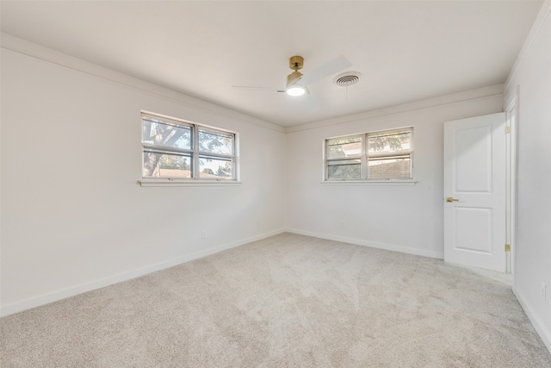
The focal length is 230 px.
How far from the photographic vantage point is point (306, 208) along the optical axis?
4.91m

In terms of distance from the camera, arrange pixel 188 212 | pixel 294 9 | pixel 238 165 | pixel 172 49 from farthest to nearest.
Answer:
pixel 238 165
pixel 188 212
pixel 172 49
pixel 294 9

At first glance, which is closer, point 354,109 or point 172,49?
point 172,49

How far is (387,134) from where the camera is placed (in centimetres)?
396

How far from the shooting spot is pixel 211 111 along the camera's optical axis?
365 cm

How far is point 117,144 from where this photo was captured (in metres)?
2.67

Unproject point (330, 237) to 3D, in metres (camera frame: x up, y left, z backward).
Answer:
(-1.06, -1.08, -4.55)

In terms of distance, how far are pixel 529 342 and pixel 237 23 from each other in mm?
3217

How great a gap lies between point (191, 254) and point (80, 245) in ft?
4.40

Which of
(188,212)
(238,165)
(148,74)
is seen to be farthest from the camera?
(238,165)

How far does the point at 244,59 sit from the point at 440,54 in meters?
1.94

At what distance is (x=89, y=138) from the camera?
2457 millimetres

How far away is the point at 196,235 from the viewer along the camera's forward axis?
3.47m

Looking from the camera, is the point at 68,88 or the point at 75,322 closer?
the point at 75,322

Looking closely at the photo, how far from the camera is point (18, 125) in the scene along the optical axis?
2.06 m

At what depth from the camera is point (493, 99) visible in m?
3.04

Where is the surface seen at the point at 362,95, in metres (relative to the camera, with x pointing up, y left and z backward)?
(1.27, -1.24, -3.29)

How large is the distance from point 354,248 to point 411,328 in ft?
7.06

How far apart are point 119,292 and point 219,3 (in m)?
2.83

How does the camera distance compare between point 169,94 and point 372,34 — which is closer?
point 372,34

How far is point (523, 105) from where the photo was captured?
6.91ft

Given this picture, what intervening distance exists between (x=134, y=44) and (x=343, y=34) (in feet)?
6.18

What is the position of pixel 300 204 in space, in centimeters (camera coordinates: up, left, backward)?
(-45, -54, -501)
